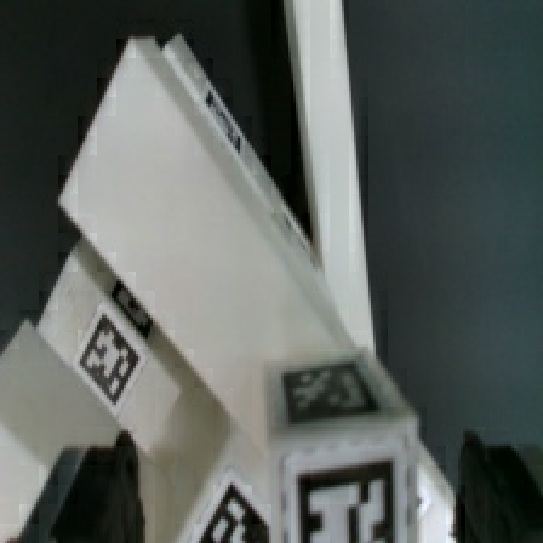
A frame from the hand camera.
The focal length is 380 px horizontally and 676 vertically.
pixel (435, 454) vs pixel (20, 224) farther:
pixel (435, 454)
distance from camera to pixel (110, 304):
16.5 centimeters
pixel (333, 44) camera range:
16.7 centimeters
pixel (408, 345) z distance from camera:
22.9 centimeters
which nearer pixel (418, 406) vs pixel (27, 197):
pixel (27, 197)
